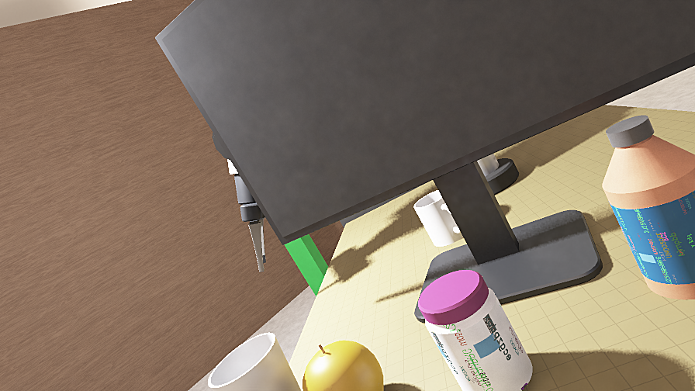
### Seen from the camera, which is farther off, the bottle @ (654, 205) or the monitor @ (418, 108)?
The monitor is the more distant one.

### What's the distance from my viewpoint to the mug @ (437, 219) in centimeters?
Roughly 67.8 centimeters.

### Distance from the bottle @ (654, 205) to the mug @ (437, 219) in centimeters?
About 37.2 centimeters apart.

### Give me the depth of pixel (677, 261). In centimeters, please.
Its depth is about 32.7 centimeters.

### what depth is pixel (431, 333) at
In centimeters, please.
I'd estimate 34.2 centimeters.

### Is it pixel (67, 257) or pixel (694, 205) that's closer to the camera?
Pixel (694, 205) is nearer the lens.

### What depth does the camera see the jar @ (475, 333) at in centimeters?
Around 32.0 centimeters.

